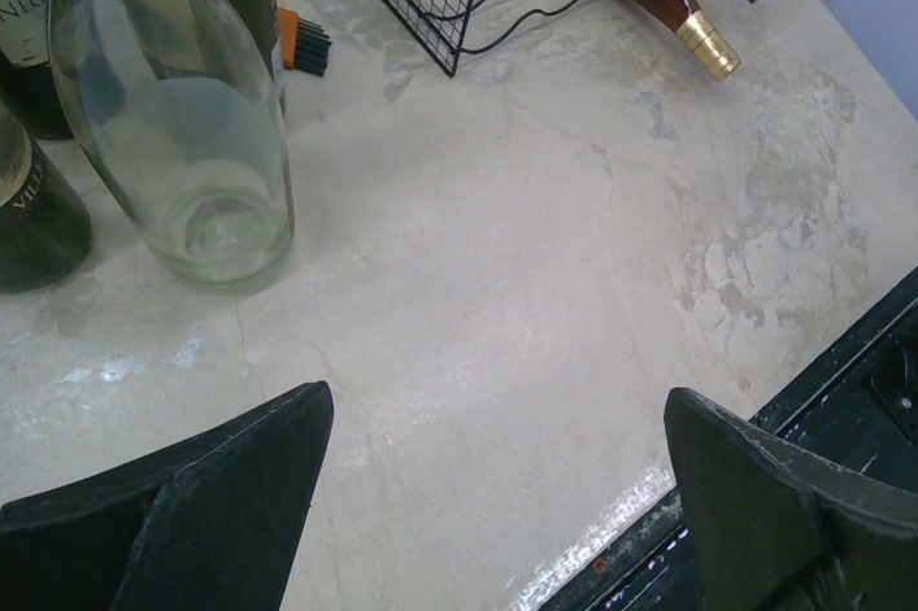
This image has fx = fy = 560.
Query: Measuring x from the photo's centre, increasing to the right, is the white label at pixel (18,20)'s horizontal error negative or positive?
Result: Negative.
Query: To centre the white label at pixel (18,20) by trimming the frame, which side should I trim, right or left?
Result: Right.
